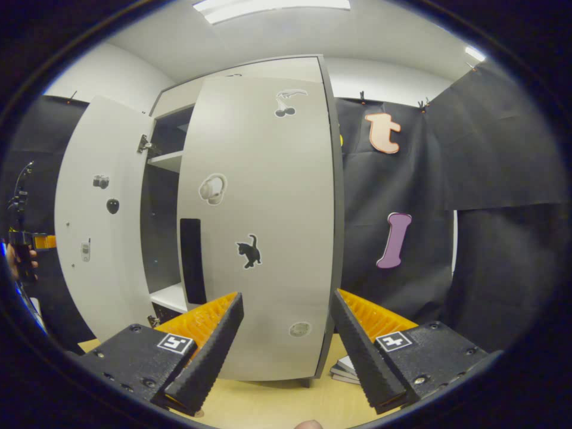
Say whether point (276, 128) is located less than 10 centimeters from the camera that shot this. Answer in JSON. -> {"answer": false}
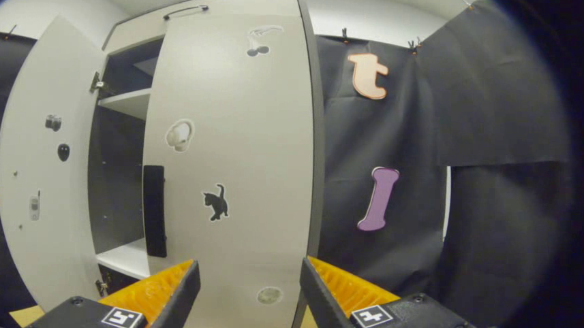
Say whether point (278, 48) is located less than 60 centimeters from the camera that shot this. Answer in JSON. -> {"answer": true}
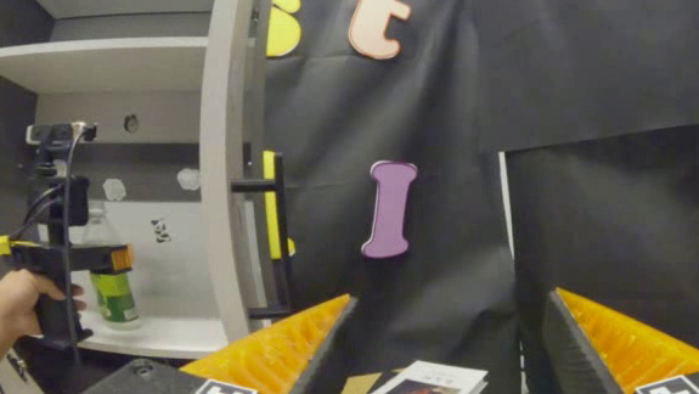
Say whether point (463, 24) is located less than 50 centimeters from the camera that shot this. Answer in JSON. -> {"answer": false}
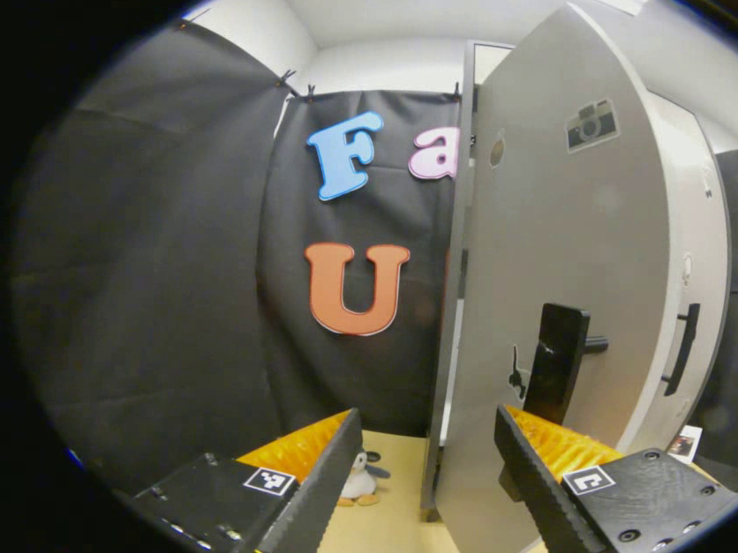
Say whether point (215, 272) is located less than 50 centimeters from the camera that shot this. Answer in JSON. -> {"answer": false}
